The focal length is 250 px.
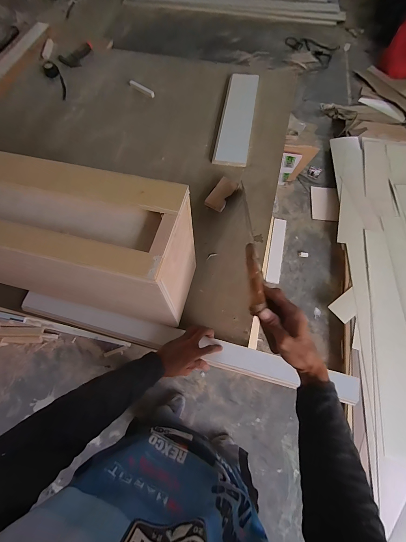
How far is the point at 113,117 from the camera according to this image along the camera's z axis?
0.970 meters

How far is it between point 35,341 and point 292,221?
1705mm

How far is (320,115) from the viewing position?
79.72 inches

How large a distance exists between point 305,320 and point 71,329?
130.0cm

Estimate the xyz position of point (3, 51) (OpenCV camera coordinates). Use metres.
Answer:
(-0.814, -0.896, 1.035)

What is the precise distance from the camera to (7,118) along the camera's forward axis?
36.30 inches

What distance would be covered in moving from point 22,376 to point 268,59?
2958mm

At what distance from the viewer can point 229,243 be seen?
2.386 feet

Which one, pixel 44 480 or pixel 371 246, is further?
pixel 371 246

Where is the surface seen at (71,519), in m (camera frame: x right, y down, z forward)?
(-0.129, 0.244, 0.249)

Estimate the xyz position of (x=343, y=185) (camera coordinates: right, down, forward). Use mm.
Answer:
(932, -568, 1684)

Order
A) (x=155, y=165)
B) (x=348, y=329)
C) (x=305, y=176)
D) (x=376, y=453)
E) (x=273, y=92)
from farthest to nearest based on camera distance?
1. (x=305, y=176)
2. (x=348, y=329)
3. (x=376, y=453)
4. (x=273, y=92)
5. (x=155, y=165)

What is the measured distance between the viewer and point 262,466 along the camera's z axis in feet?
3.811

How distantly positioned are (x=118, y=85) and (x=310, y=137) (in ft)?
4.991

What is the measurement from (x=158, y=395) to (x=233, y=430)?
15.93 inches

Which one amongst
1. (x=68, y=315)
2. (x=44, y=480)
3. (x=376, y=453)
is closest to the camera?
(x=44, y=480)

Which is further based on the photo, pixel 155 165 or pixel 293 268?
pixel 293 268

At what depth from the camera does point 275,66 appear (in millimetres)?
2169

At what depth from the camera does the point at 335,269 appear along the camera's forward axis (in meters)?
1.519

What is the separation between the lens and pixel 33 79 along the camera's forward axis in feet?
3.223

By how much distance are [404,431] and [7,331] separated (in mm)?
2034

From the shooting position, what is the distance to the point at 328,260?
5.112ft

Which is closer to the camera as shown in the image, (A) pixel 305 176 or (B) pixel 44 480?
(B) pixel 44 480
